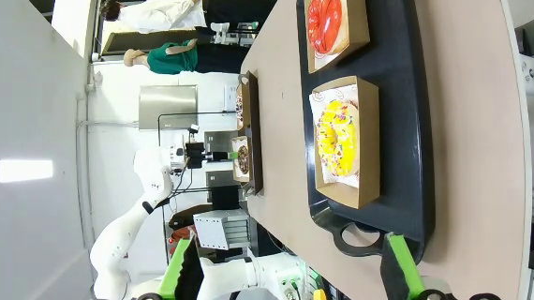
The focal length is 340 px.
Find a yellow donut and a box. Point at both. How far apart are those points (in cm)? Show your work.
Yellow donut: pixel (336, 127), depth: about 41.1 cm
Box: pixel (345, 194), depth: about 40.3 cm
Gap in the image plane: about 8.1 cm
Depth gap = 41.1 - 40.3 = 0.8 cm
Straight-line distance = sqrt(gap in the image plane^2 + depth gap^2) = sqrt(8.1^2 + 0.8^2) = 8.1 cm
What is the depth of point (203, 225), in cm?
232.4
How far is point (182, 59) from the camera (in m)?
2.932
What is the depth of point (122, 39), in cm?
458.3
